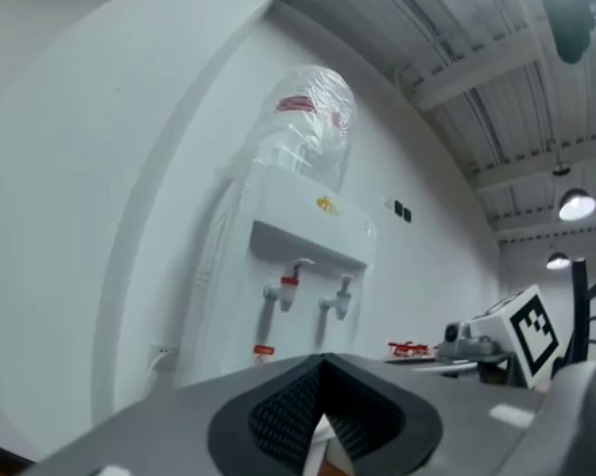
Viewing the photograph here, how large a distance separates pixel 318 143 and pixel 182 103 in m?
0.383

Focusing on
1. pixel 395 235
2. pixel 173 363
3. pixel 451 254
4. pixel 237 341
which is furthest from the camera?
pixel 451 254

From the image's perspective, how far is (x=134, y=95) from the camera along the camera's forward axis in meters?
0.350

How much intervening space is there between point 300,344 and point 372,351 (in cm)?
91.4

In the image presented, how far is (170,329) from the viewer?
51.1 centimetres

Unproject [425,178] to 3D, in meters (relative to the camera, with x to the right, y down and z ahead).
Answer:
(1.174, -0.561, 1.722)

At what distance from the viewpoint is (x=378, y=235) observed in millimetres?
1159

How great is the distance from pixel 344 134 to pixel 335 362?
51.5 centimetres

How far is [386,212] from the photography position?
1246mm

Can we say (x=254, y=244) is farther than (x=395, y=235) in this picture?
No

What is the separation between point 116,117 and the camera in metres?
0.324

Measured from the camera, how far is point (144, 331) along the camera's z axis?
1.534 feet

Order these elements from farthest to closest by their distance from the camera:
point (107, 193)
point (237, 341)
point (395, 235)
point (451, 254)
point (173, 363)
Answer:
point (451, 254), point (395, 235), point (173, 363), point (107, 193), point (237, 341)

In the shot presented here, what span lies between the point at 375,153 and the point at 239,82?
93.0cm

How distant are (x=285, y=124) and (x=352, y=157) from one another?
32.77 inches

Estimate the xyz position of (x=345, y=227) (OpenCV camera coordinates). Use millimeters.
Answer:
(88, -20, 372)

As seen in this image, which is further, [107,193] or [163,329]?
[163,329]

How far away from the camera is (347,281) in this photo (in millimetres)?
332

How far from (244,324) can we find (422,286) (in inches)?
61.16

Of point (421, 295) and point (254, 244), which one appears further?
point (421, 295)

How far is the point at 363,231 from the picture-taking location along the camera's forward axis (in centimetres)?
40.0

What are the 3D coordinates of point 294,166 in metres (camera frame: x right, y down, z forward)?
(-0.005, -0.143, 0.397)

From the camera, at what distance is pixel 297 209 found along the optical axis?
0.315 metres
